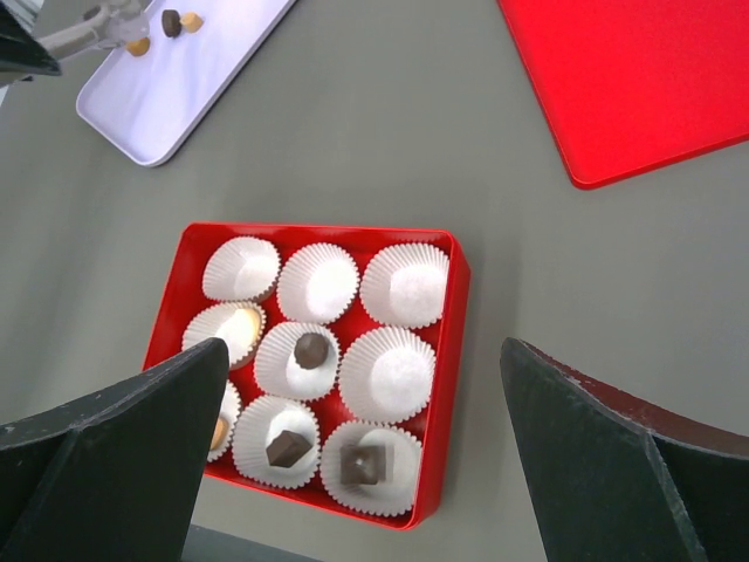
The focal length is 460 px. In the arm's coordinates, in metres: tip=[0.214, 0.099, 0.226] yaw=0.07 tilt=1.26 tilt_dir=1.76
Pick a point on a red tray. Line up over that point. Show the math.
Red tray: pixel (183, 301)
Spot straight below the gripper: (465, 410)
Gap right in the image ≈ -0.239 m
Gap up in the image ≈ 0.097 m
Image right, in the arm's axes = (cos(yaw), sin(yaw)) = (cos(0.07), sin(0.07)) = (0.998, 0.070)
Image up, in the arm's axes = (-sin(yaw), cos(yaw)) = (-0.070, 0.998)
Move = gap right * image right + gap up * image up = -0.239 * (0.998, 0.070) + 0.097 * (-0.070, 0.998) = (-0.245, 0.080) m
Target = tip + move = (0.214, 0.099) + (-0.245, 0.080) = (-0.031, 0.179) m
Length of the move = sqrt((-0.245)^2 + 0.080^2) = 0.258 m
Lined up to begin with (within 0.02 m)? 0.258 >= 0.02, so no
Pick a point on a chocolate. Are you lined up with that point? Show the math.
Chocolate: pixel (289, 445)
Spot straight below the gripper: (465, 410)
Gap right in the image ≈ -0.131 m
Gap up in the image ≈ -0.025 m
Image right, in the arm's axes = (cos(yaw), sin(yaw)) = (cos(0.07), sin(0.07)) = (0.998, 0.070)
Image up, in the arm's axes = (-sin(yaw), cos(yaw)) = (-0.070, 0.998)
Move = gap right * image right + gap up * image up = -0.131 * (0.998, 0.070) + (-0.025) * (-0.070, 0.998) = (-0.129, -0.034) m
Target = tip + move = (0.214, 0.099) + (-0.129, -0.034) = (0.085, 0.065) m
Length of the move = sqrt((-0.129)^2 + (-0.034)^2) = 0.133 m
Lined up (within 0.02 m)? 0.133 >= 0.02, so no
